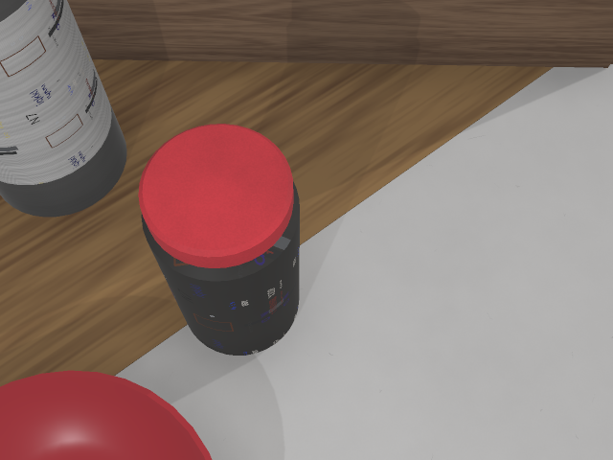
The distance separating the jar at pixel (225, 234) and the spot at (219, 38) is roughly 24.0 centimeters.
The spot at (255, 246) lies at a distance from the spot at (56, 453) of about 18.0 centimeters.
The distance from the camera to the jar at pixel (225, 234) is 24.7 centimeters.
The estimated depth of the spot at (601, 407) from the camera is 35.6 centimeters.
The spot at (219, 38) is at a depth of 44.3 centimeters.
